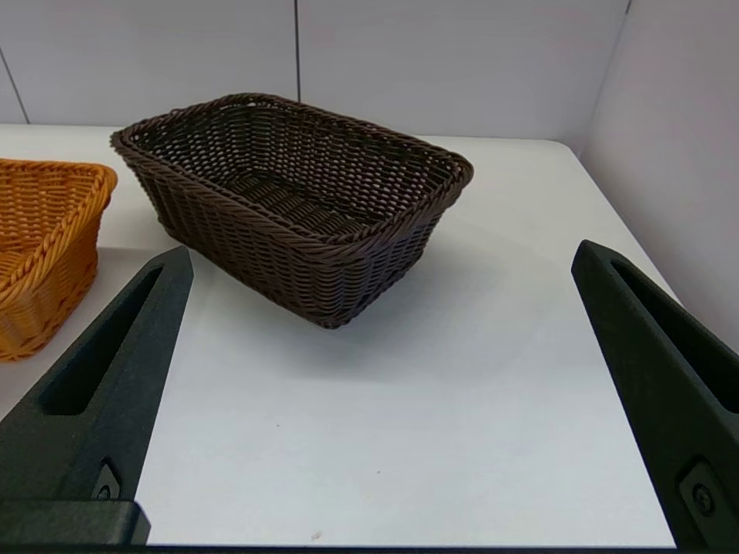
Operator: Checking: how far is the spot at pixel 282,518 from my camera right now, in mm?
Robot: That's 274 millimetres.
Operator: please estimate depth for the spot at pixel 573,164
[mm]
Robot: About 651 millimetres.
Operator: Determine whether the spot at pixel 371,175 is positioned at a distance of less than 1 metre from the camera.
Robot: Yes.
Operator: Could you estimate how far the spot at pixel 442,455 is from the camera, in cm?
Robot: Around 31.1 centimetres.
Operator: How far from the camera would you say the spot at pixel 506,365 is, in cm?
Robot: The spot at pixel 506,365 sits about 37.3 centimetres away.
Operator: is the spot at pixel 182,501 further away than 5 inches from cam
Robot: Yes.
